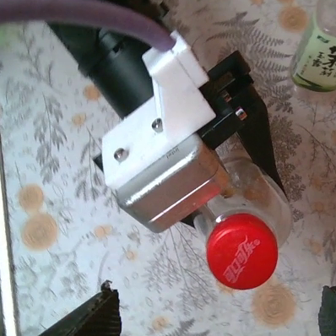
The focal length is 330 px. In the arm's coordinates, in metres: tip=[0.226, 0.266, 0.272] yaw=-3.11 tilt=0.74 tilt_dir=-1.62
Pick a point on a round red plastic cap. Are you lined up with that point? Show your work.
Round red plastic cap: pixel (242, 251)
Going straight down, the gripper lands at: (202, 291)
Offset right in the picture ≈ 0.012 m
Offset up in the picture ≈ 0.019 m
Picture right, in the arm's axes = (cos(yaw), sin(yaw)) = (cos(-3.11), sin(-3.11)) = (-1.000, -0.032)
Picture up, in the arm's axes = (-sin(yaw), cos(yaw)) = (0.032, -1.000)
Move = offset right × picture right + offset up × picture up = 0.012 × (-1.000, -0.032) + 0.019 × (0.032, -1.000) = (-0.011, -0.019) m
Target = tip + move = (0.226, 0.266) + (-0.011, -0.019) = (0.215, 0.247) m
Distance to move = √((-0.011)² + (-0.019)²) = 0.022 m
Lined up (within 0.02 m)? 0.022 ≥ 0.02, so no
